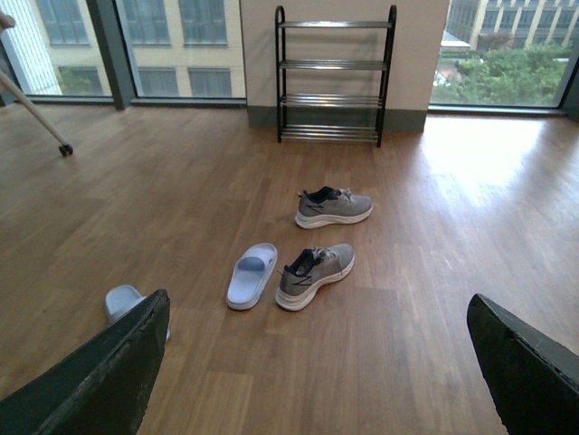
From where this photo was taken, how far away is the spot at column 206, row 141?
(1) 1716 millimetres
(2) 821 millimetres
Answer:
(1)
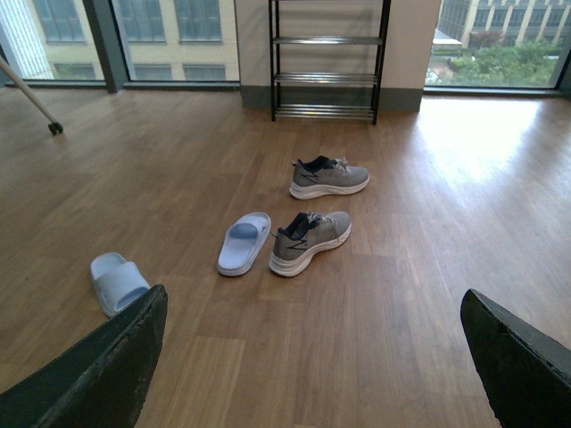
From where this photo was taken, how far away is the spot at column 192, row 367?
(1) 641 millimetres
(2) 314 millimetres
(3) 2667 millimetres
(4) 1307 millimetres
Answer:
(1)
